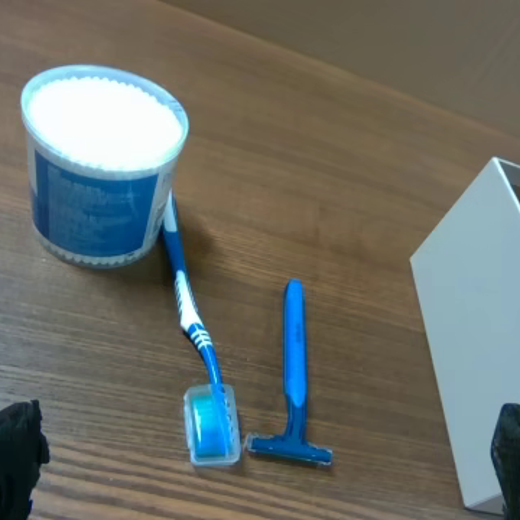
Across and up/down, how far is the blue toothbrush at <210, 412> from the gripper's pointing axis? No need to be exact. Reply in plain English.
The alignment correction needed for the blue toothbrush at <210, 412> in the gripper's own frame is 3 cm to the left and 9 cm down.
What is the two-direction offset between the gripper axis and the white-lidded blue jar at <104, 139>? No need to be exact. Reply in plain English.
In its own frame, the gripper should go toward the white-lidded blue jar at <104, 139> by 8 cm to the left and 3 cm up.
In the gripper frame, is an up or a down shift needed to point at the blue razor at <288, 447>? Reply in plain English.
In the gripper frame, pointing straight at the blue razor at <288, 447> requires the gripper to move down.
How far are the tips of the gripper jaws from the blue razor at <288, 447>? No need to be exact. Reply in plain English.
Measured at the fingertips, my distance to the blue razor at <288, 447> is 15 cm.
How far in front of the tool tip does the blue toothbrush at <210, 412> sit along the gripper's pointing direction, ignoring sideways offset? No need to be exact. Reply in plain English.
Only counting the approach direction, the blue toothbrush at <210, 412> is forward of the fingertip plane by 10 cm.
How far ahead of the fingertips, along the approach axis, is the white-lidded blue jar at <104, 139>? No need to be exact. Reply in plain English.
The approach-axis offset between the TCP and the white-lidded blue jar at <104, 139> is 16 cm.
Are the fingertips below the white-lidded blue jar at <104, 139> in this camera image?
Yes.
